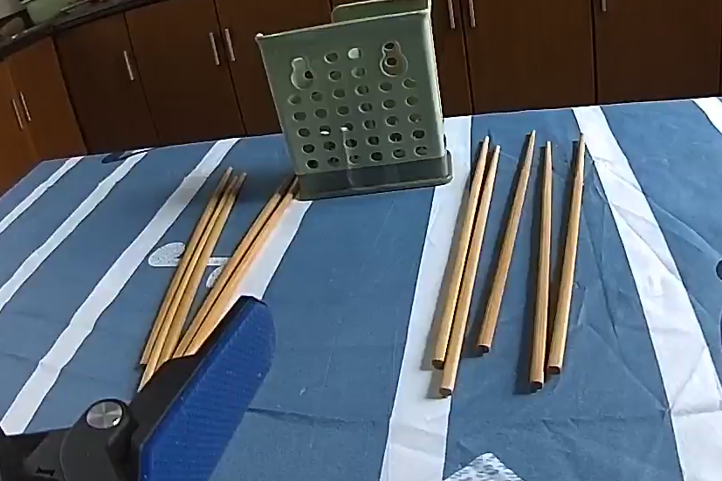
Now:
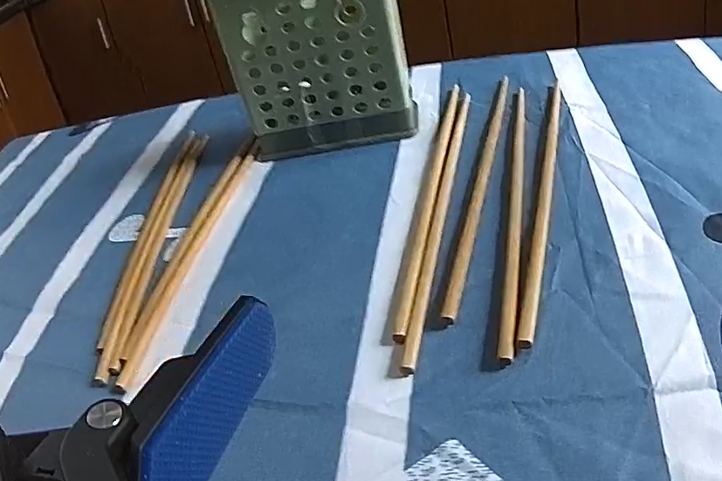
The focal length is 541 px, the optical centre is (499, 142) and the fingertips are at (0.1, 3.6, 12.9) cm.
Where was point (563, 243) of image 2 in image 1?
[588, 284]
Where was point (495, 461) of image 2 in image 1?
[526, 473]
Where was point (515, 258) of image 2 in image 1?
[545, 295]
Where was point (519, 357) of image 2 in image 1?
[549, 382]
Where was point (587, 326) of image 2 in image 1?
[610, 357]
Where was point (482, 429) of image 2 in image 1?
[514, 445]
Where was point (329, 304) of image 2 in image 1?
[370, 332]
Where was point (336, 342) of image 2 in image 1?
[378, 366]
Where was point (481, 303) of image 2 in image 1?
[514, 334]
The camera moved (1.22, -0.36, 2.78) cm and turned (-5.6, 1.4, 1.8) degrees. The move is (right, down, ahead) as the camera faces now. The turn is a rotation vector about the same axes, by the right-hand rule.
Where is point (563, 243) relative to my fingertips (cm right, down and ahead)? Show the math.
Same point in image 1: (588, 284)
Lens distortion: too large to triangulate
Depth by eye ~ 28.7 cm
Right of the camera ~ 3.5 cm
Down from the camera ~ 5.5 cm
Offset = (right, down, depth) - fingertips = (3.5, 5.5, 28.7) - (0.1, 3.6, 12.9) = (3.4, 1.9, 15.8) cm
Between the fingers? no
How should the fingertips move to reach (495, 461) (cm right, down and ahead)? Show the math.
Same point in image 1: (526, 473)
Lens distortion: too large to triangulate
Depth by eye ~ 18.3 cm
Right of the camera ~ -0.2 cm
Down from the camera ~ 12.4 cm
Offset = (right, down, depth) - fingertips = (-0.2, 12.4, 18.3) - (0.1, 3.6, 12.9) = (-0.3, 8.8, 5.4) cm
Between the fingers? no
